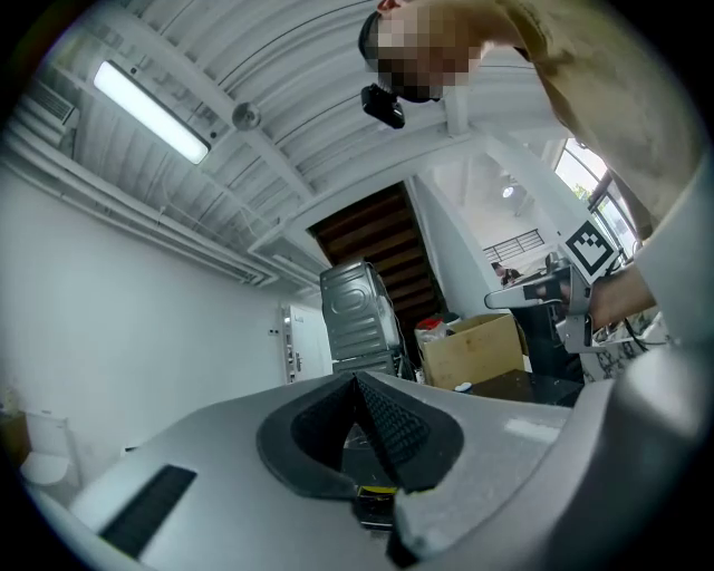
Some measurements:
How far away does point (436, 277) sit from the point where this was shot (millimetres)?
2576 mm.

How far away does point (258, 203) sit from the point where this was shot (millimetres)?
1621 mm.

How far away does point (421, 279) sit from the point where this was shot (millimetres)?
2460 mm.

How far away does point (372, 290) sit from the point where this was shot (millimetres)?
1368 mm.

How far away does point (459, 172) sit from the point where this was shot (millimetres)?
1837 mm.

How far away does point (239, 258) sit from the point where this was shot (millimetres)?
1811 mm.

